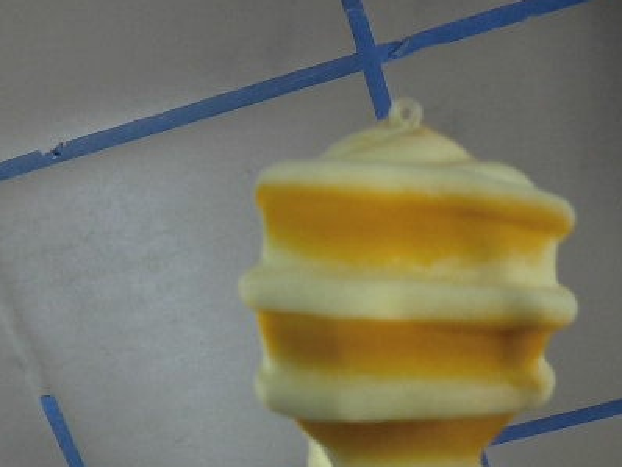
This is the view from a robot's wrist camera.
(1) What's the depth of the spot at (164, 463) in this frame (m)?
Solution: 0.461
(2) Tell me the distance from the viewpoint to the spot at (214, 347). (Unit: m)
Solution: 0.438
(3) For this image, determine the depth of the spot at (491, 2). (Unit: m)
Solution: 0.376
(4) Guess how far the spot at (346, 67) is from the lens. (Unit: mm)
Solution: 390
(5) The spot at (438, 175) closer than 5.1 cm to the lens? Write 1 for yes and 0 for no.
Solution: 0
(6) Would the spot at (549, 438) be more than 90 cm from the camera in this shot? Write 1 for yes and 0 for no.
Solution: 0
